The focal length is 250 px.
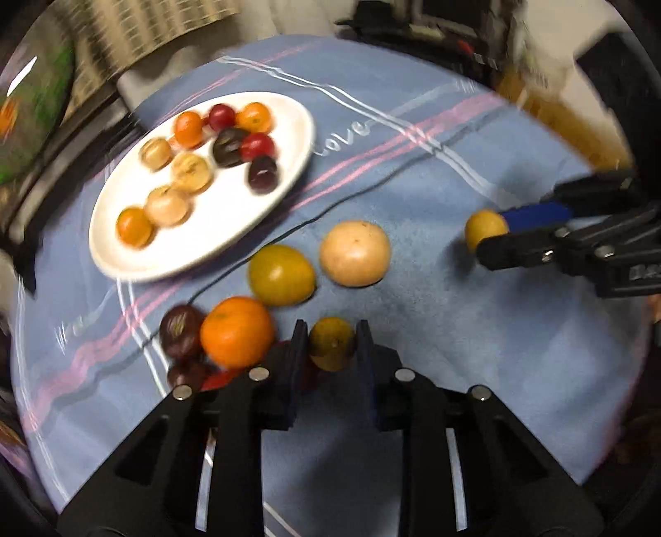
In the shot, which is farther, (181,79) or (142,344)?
(181,79)

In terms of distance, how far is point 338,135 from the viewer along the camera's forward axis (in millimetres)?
231

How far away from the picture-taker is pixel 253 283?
0.466 feet

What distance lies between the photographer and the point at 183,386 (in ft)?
0.215

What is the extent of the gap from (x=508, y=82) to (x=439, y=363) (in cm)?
120.1

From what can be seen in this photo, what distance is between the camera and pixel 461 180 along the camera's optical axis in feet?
0.643

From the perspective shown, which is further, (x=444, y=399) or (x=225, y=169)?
(x=225, y=169)

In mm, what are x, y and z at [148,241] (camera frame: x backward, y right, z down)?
(-187, -166, -18)

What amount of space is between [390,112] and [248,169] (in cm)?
17.0

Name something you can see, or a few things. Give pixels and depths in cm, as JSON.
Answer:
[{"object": "small yellow fruit", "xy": [332, 345], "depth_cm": 11.5}]

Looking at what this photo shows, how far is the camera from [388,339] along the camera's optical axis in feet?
0.483

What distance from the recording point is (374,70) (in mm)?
292

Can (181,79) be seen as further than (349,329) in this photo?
Yes

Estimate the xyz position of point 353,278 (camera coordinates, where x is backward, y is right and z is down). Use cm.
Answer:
(-15.0, 1.3, 1.0)

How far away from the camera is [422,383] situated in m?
0.071

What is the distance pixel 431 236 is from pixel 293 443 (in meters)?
0.167

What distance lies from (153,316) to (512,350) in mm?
264

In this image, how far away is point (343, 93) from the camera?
0.856 ft
